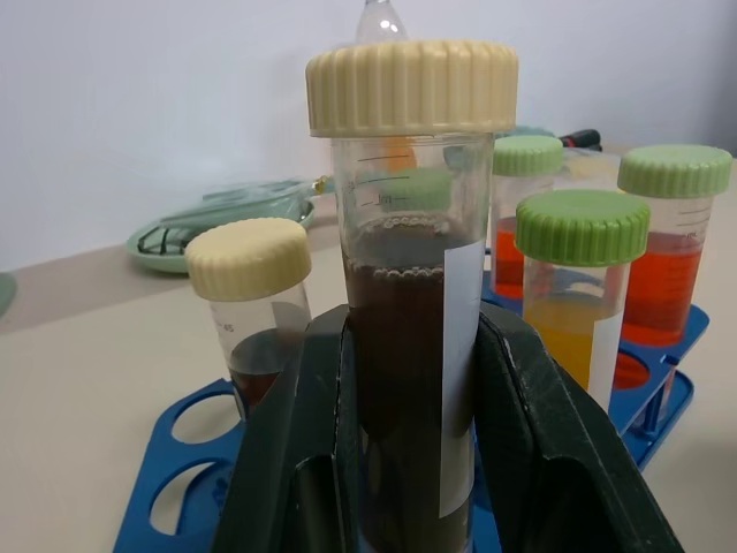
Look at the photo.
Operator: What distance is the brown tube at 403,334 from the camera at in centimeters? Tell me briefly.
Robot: 7.5 cm.
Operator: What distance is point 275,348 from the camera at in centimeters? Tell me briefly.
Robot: 14.0 cm.
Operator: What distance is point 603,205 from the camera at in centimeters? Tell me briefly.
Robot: 12.6 cm.
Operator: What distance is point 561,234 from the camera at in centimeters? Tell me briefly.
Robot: 11.9 cm.
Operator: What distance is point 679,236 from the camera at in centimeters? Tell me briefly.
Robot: 16.7 cm.
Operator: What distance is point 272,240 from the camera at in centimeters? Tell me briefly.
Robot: 13.2 cm.
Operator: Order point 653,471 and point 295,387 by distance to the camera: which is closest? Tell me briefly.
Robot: Point 295,387 sits closer.
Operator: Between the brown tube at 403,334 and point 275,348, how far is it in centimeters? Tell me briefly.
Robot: Approximately 7.4 cm.
